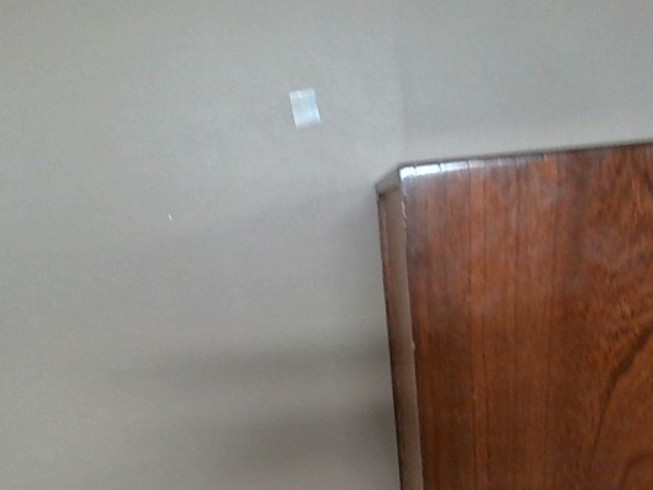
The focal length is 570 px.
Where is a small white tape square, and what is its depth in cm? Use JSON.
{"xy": [303, 101], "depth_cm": 53.0}
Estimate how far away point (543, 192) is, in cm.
34.6
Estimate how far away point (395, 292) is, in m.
0.462
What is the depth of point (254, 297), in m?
0.566
